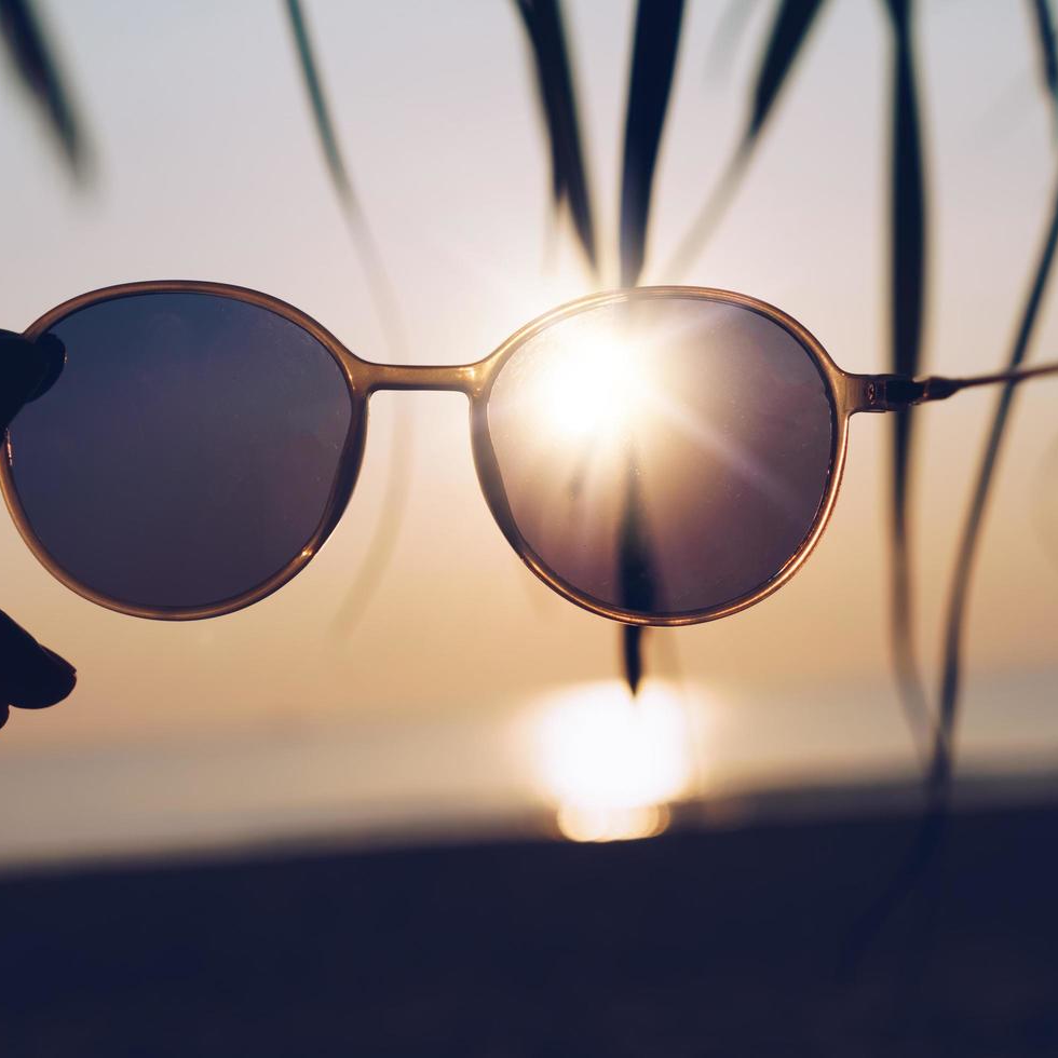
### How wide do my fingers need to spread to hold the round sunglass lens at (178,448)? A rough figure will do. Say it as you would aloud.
Five centimetres

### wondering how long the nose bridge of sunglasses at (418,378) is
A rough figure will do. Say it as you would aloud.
Two centimetres

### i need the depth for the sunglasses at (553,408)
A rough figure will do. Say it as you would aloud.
Twenty-five centimetres

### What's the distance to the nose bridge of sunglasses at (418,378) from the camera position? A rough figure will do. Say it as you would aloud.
Twenty-five centimetres

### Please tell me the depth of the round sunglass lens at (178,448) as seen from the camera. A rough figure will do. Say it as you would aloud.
Twenty-four centimetres

